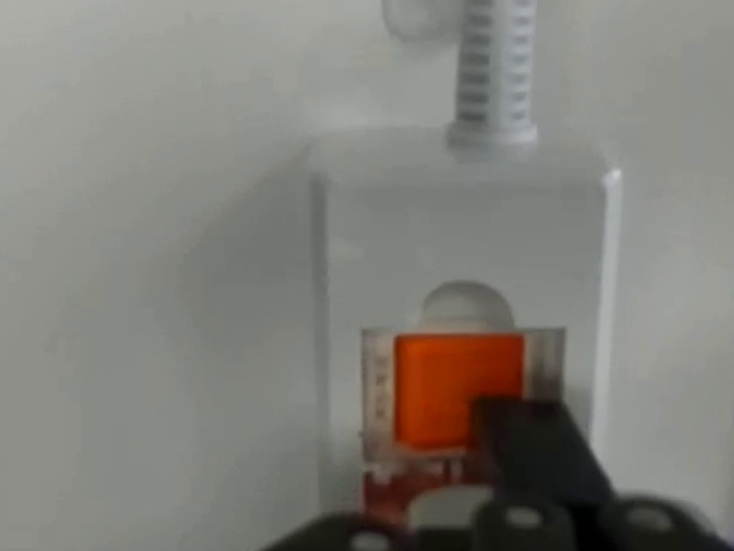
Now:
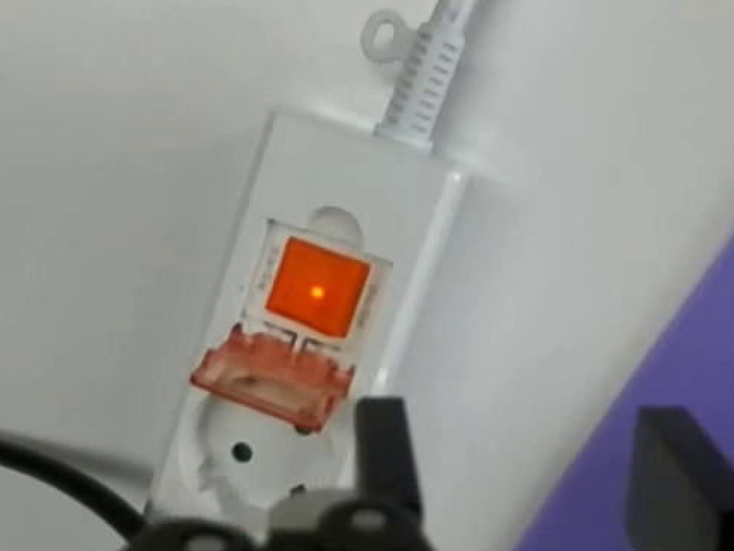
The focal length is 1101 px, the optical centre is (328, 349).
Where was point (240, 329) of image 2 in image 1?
[373, 478]
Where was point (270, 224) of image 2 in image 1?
[367, 333]
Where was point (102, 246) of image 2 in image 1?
[115, 404]
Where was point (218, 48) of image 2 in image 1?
[177, 93]
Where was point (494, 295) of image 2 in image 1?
[661, 286]
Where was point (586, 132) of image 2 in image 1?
[729, 31]
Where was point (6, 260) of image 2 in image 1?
out of view
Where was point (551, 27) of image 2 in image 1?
out of view
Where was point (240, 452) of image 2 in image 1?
out of view
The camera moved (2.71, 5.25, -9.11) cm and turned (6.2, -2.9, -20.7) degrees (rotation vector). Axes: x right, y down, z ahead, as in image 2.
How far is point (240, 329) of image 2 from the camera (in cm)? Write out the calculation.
In image 1: (373, 478)
Lens distortion: small
With the camera's turn undone = (373, 478) rotated by (-6.2, 2.9, 20.7) degrees = (358, 617)
Disparity in y = 617 − 329 = 288 px
Pixels from centre = 617 − 349 = 268 px
Depth = (focal length × move down − pixels from centre × move ahead) / disparity = (1101 × 5.25 − 268 × (-9.11)) / 288 = (5780.25 − (-2441.48)) / 288 = 8221.73 / 288 = 28.5 cm
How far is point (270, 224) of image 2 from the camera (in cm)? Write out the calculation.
In image 1: (367, 333)
Lens distortion: small
With the camera's turn undone = (367, 333) rotated by (-6.2, 2.9, 20.7) degrees = (404, 475)
Disparity in y = 475 − 224 = 251 px
Pixels from centre = 475 − 349 = 126 px
Depth = (focal length × move down − pixels from centre × move ahead) / disparity = (1101 × 5.25 − 126 × (-9.11)) / 251 = (5780.25 − (-1147.86)) / 251 = 6928.11 / 251 = 27.6 cm
